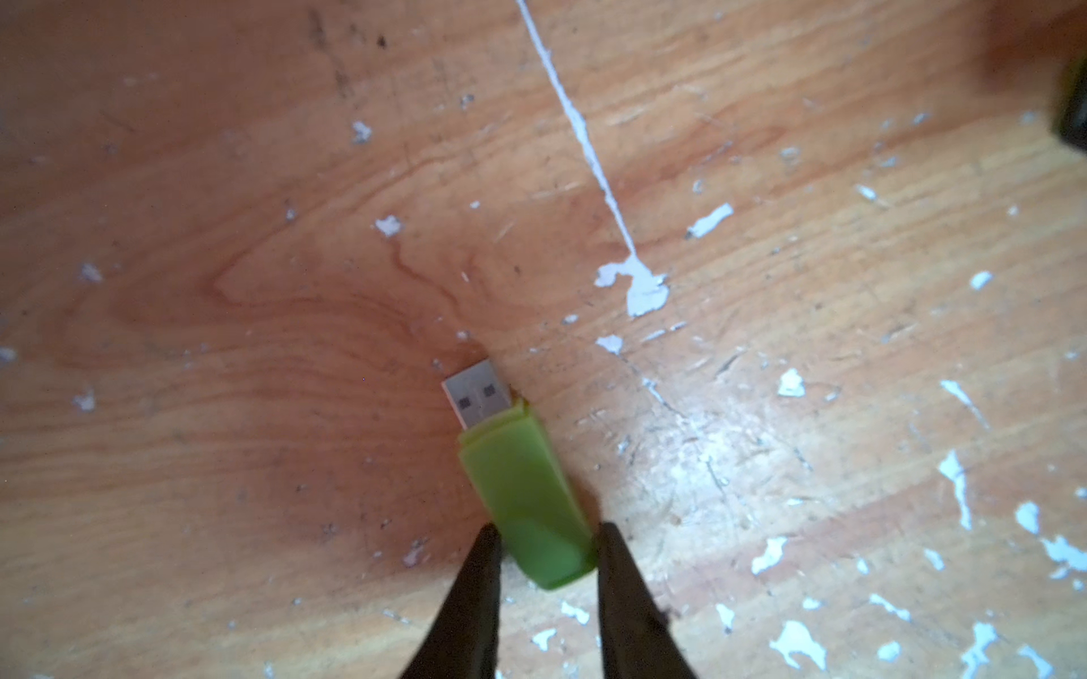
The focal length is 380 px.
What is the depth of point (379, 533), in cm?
9.2
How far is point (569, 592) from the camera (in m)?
0.10
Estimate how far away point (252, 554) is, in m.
0.09
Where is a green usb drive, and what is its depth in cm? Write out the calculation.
Position in the image: (507, 458)
Opposite edges: (464, 370), (570, 581)
Span in pixels = √((570 − 464)² + (581 − 370)²) = 236 px
Actual span ≈ 5.1 cm
Distance = focal length × actual span ÷ span in pixels = 380 × 5.1 ÷ 236 = 8.2 cm
